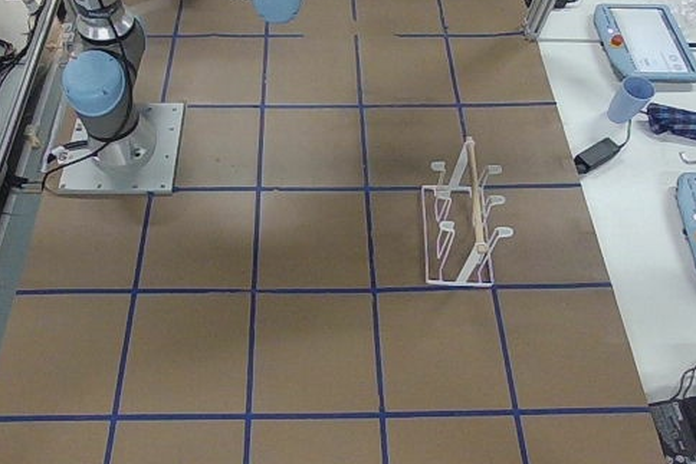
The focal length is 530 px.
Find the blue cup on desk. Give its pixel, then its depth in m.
(633, 94), 1.300 m
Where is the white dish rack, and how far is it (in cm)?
(462, 242), 110.7 cm
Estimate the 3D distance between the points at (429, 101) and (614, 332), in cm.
65.0
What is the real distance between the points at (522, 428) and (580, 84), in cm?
95.7
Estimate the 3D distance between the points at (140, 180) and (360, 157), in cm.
49.8
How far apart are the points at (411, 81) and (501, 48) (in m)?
0.270
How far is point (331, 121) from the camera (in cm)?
127.3
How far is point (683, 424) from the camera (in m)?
0.933
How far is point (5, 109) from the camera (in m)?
2.155
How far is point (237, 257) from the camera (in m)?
1.098
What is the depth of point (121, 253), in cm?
110.6
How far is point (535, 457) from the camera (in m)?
0.907
